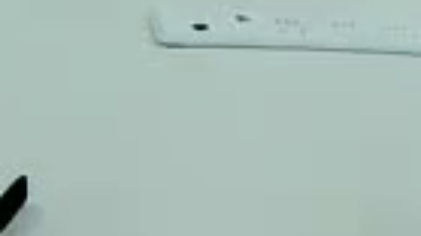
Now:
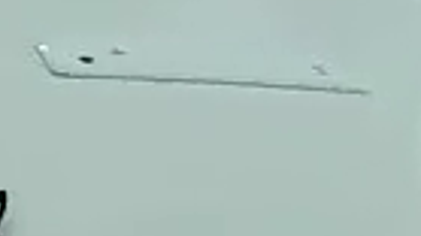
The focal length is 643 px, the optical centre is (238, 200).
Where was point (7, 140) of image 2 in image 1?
[71, 118]
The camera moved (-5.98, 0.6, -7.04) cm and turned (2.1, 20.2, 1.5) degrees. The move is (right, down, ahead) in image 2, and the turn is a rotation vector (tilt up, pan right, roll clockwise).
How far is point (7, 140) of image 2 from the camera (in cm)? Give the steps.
In image 1: (71, 118)
Lens distortion: too large to triangulate
Depth by eye ≈ 33.4 cm
